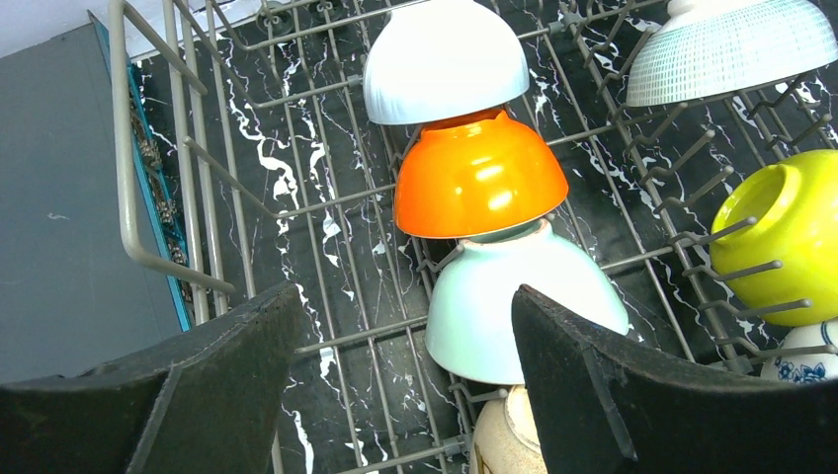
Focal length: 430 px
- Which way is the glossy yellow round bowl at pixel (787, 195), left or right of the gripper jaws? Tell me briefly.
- Right, no doubt.
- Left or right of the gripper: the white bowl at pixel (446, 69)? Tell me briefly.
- right
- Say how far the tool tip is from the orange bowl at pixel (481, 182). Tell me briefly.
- That's about 0.116 m.
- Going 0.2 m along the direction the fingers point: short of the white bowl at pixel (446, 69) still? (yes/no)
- No
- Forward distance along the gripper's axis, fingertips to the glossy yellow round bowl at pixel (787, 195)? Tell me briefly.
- I'd say 0.089 m.
